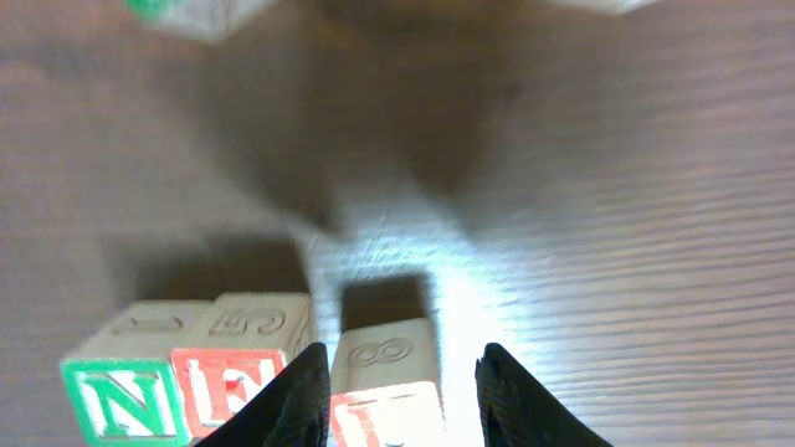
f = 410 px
Q: Verify: TCP axis passes within 0.02 m of the cube near <255, 330>.
A: No
